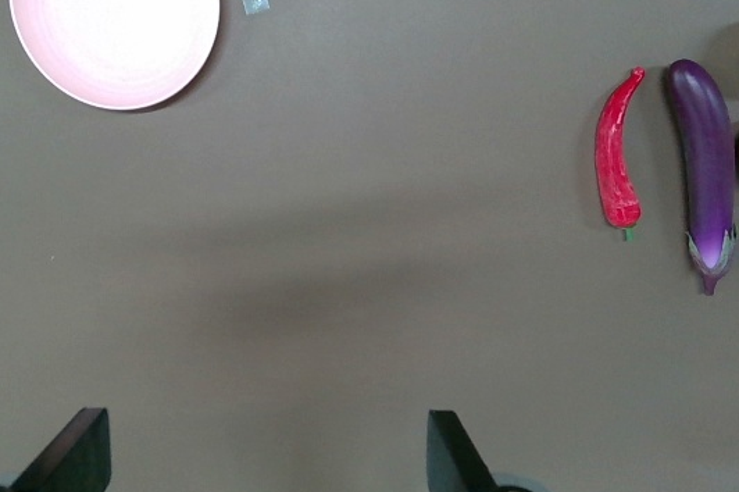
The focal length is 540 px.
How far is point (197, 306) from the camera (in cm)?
59.4
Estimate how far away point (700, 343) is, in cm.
59.5
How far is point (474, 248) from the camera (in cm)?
57.5
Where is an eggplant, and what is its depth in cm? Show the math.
Pixel: (699, 107)
Edge pixels: (694, 61), (722, 276)
Size in the image = sqrt((722 - 694)^2 + (276 - 61)^2) = 217 px
Real size: about 22.3 cm
Depth = focal length * real size / size in the image = 540 * 22.3 / 217 = 55.5 cm
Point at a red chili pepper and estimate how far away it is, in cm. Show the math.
Pixel: (623, 211)
Edge pixels: (617, 226), (621, 83)
Size in the image = sqrt((621 - 617)^2 + (226 - 83)^2) = 143 px
Real size: about 14.5 cm
Depth = focal length * real size / size in the image = 540 * 14.5 / 143 = 54.8 cm
